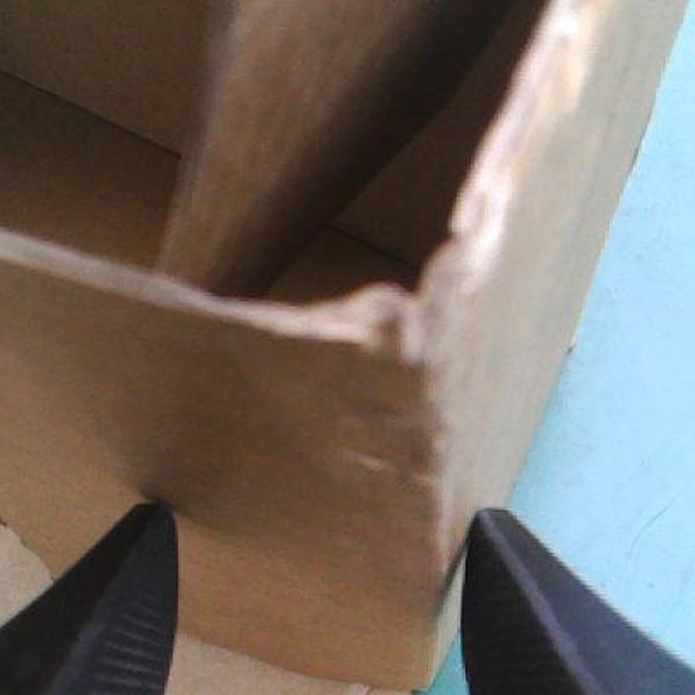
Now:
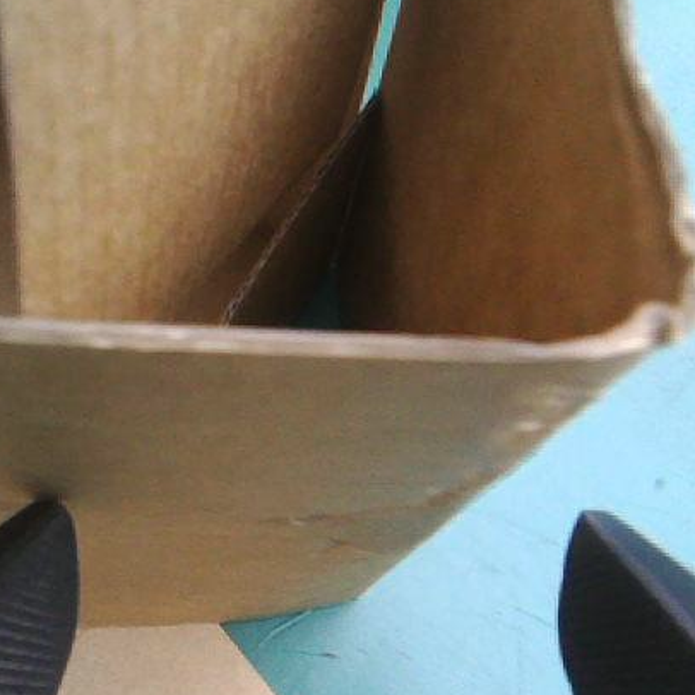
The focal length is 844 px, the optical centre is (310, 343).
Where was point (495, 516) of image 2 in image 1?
out of view
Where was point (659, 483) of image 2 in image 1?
out of view
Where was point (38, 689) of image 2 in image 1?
on the gripper
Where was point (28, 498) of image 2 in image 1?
on the gripper
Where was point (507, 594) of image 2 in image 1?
out of view
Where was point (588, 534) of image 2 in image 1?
on the gripper
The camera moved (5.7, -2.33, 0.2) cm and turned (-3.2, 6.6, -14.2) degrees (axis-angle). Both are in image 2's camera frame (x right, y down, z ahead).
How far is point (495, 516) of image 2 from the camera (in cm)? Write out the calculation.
Same point in image 1: out of view, so can't triangulate
Depth ≈ 23.9 cm
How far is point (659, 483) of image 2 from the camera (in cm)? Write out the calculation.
Same point in image 1: out of view, so can't triangulate
Depth ≈ 24.7 cm
